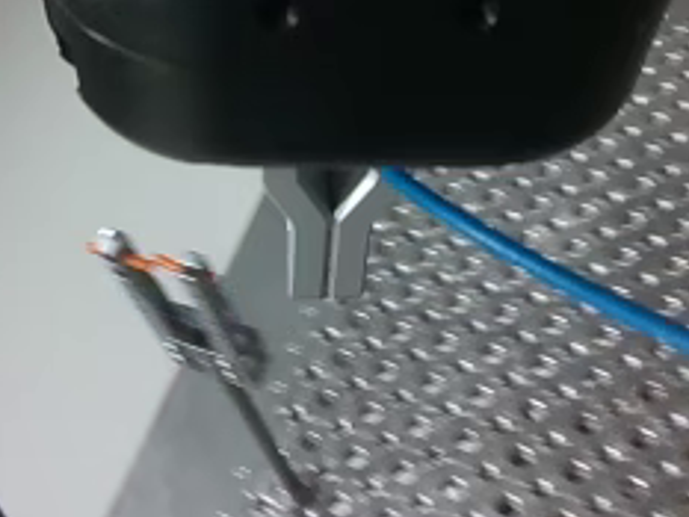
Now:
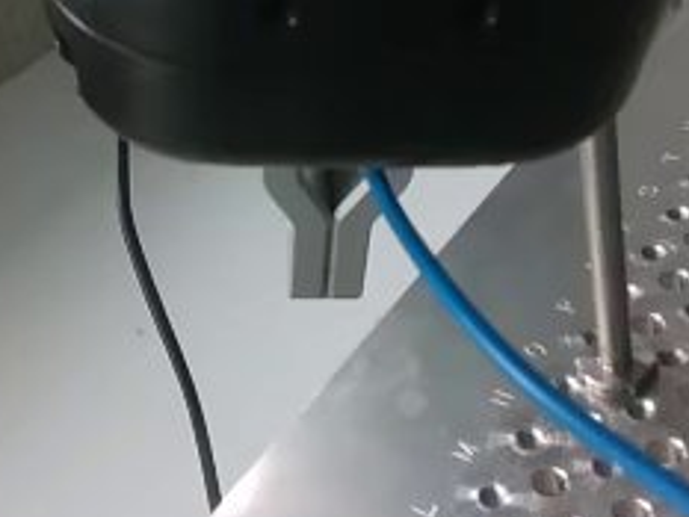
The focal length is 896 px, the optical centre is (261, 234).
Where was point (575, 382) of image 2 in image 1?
[268, 500]
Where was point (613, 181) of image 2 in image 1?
[261, 428]
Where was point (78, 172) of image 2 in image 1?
out of view
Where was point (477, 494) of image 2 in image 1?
out of view
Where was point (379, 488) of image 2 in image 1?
out of view
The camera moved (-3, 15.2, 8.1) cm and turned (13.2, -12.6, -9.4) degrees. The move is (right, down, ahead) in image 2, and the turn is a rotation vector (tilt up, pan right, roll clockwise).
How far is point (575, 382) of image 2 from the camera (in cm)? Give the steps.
In image 1: (268, 500)
Lens distortion: small
With the camera's turn undone = (268, 500) rotated by (-13.2, 12.6, 9.4) degrees = (412, 769)
Disparity in y = 769 - 382 = 387 px
Pixels from centre = 769 - 234 = 535 px
Depth = (focal length * move down - pixels from centre * move ahead) / disparity = (896 * 15.2 - 535 * 8.1) / 387 = (13619.2 - 4333.5) / 387 = 9285.7 / 387 = 24.0 cm
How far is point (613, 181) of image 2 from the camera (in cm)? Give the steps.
In image 1: (261, 428)
Lens distortion: small
With the camera's turn undone = (261, 428) rotated by (-13.2, 12.6, 9.4) degrees = (416, 681)
Disparity in y = 681 - 181 = 500 px
Pixels from centre = 681 - 234 = 447 px
Depth = (focal length * move down - pixels from centre * move ahead) / disparity = (896 * 15.2 - 447 * 8.1) / 500 = (13619.2 - 3620.7) / 500 = 9998.5 / 500 = 20.0 cm
